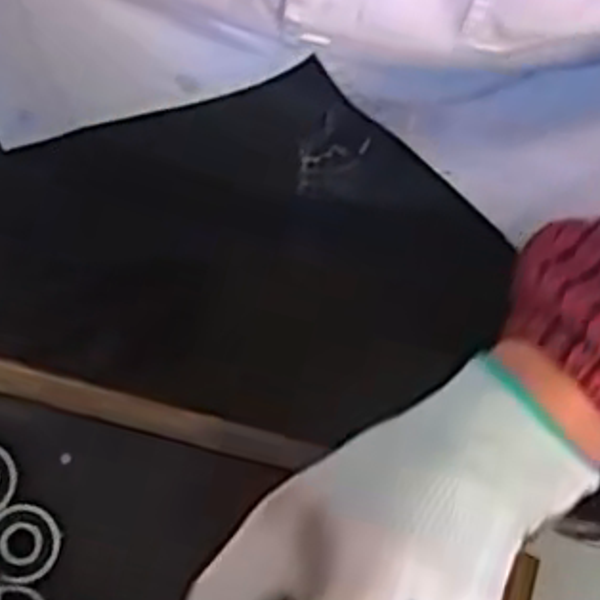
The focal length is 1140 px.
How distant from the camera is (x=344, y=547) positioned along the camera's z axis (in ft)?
1.225

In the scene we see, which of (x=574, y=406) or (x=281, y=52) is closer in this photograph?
(x=574, y=406)

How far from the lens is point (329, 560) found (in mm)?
374

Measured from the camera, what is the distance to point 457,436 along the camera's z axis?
0.386 metres

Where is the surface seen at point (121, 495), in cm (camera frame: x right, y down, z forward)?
(-8.5, 9.3, 55.8)

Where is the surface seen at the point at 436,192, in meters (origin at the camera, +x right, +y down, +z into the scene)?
(0.071, -0.056, 0.587)

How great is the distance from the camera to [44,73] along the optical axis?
0.574 metres

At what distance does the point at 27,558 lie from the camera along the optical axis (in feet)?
1.597

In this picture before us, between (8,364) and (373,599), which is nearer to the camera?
(373,599)

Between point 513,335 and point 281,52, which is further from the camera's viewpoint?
point 281,52

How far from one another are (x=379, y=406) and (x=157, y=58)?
0.205 meters

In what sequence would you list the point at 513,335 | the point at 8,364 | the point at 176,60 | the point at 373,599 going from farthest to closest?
the point at 176,60 > the point at 8,364 > the point at 513,335 > the point at 373,599

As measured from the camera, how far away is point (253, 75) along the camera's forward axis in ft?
1.728

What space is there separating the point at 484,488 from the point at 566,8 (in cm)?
16.3

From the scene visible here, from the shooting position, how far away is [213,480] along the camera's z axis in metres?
0.552

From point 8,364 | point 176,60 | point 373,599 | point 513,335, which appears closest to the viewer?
point 373,599

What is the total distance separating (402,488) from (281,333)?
0.786 feet

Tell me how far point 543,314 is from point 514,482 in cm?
5.8

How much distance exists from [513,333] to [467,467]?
53 millimetres

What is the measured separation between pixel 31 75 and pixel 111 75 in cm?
4.7

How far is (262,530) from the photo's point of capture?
0.400 metres

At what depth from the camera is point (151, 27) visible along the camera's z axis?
53.4 centimetres

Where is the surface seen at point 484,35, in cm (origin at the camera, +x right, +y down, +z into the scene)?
(6.5, -9.3, 39.4)
